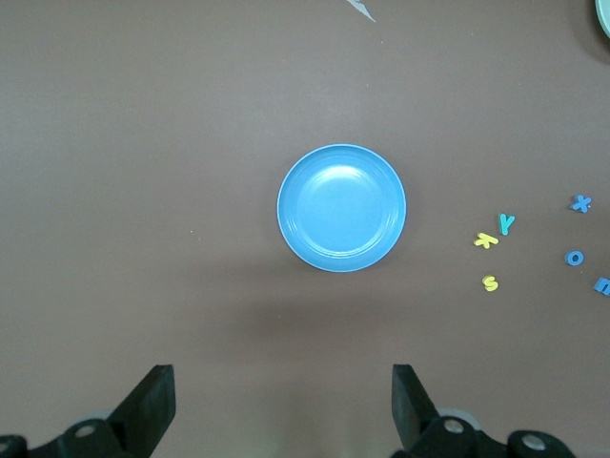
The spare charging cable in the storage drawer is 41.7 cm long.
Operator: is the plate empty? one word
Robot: Yes
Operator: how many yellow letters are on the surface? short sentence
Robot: There are two yellow letters.
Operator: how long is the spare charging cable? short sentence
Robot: The spare charging cable is 41.7 cm long.
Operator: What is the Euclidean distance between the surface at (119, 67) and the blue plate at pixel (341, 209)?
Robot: 40.5 centimeters.
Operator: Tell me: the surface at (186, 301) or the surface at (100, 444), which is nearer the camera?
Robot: The surface at (100, 444).
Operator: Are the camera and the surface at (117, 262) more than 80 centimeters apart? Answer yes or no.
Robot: No.
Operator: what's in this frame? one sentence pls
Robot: A blue plate sits on a grey-brown surface with a few small colorful letters to its right and two dark gripper fingers at the bottom edge.
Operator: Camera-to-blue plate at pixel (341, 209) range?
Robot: 58.5 centimeters.
